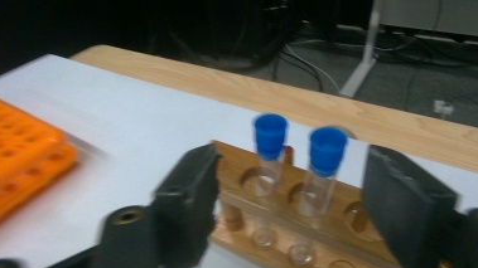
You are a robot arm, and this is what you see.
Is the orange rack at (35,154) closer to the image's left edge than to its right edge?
Yes.
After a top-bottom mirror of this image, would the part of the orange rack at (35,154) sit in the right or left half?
Left.
